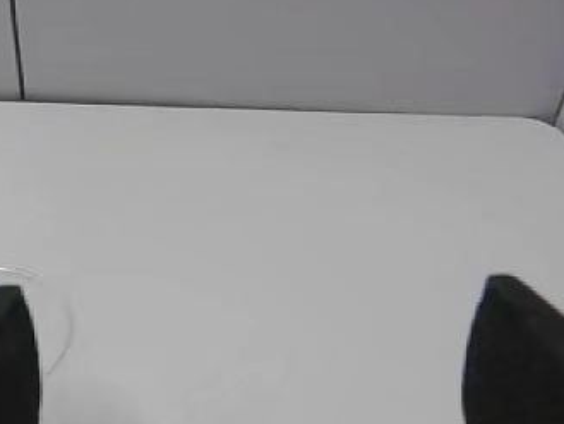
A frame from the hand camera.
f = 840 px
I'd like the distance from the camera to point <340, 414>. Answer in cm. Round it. 41cm
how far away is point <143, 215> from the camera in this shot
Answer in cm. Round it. 49cm
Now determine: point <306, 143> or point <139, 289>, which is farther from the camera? point <306, 143>
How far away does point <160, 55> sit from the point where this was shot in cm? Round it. 58cm
